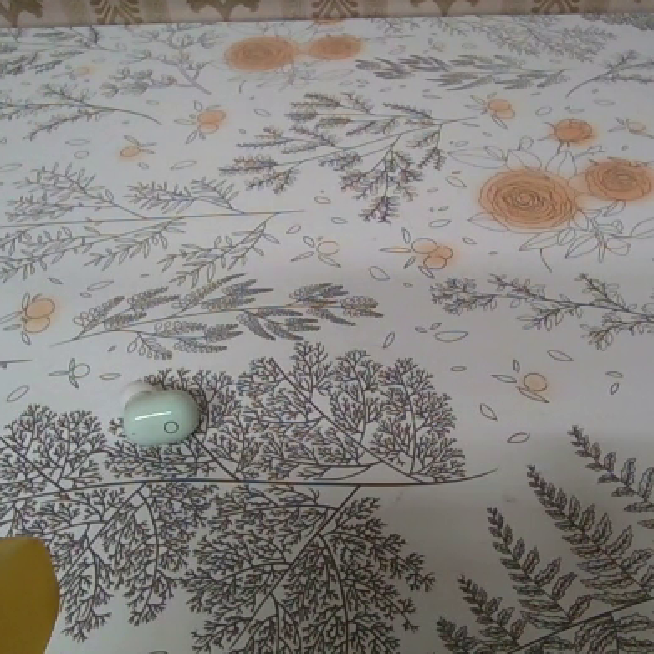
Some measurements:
[request] For a two-finger grasp, how wide is the whitish earbud at (163,412)? Tell me briefly.
[reply] 22 mm or so.
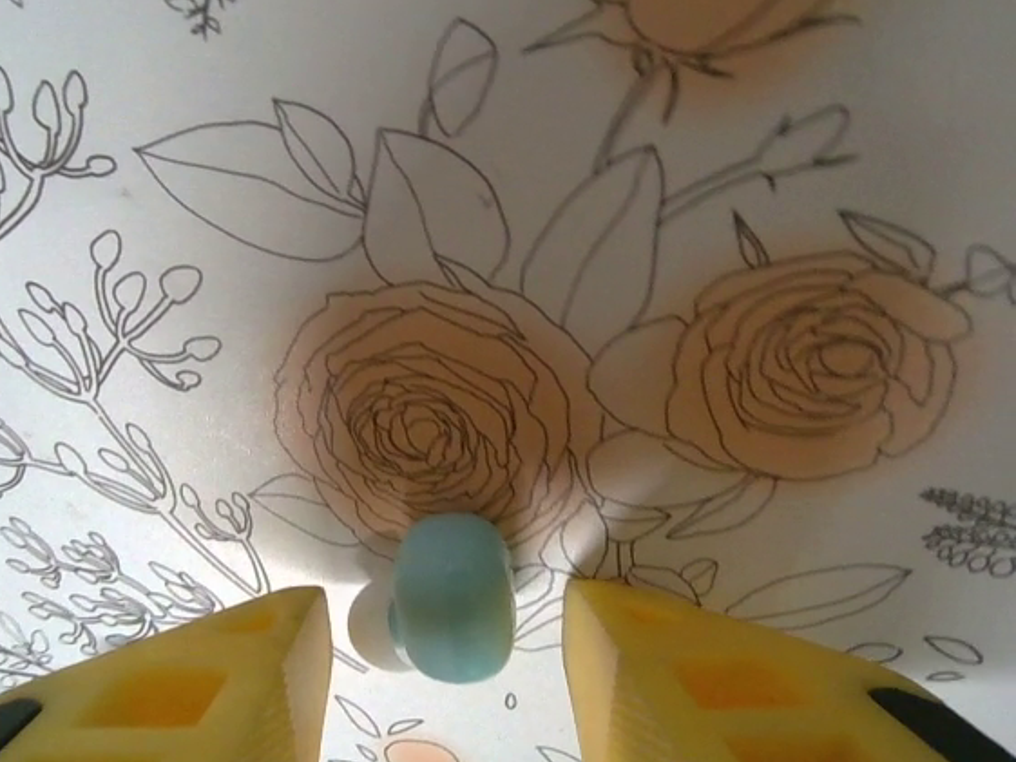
[request] For a two-finger grasp, how wide is the teal earbud at (455,619)? Tell me briefly.
[reply] 15 mm or so.
